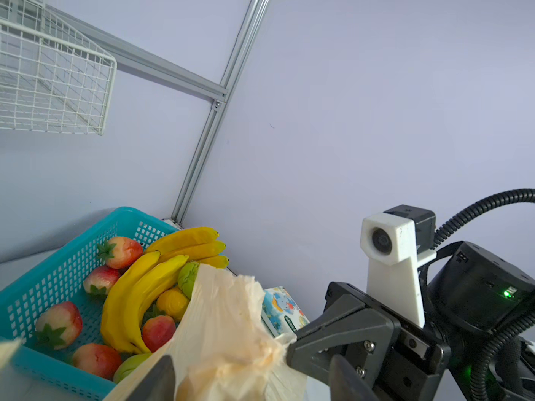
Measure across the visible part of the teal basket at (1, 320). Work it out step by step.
Physical span ≈ 24.9 cm
Edge pixels: (32, 375), (93, 226)
Span in pixels = √((93 − 32)² + (375 − 226)²) = 161 px
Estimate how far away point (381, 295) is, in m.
0.222
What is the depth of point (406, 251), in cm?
18.8
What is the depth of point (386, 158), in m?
0.583
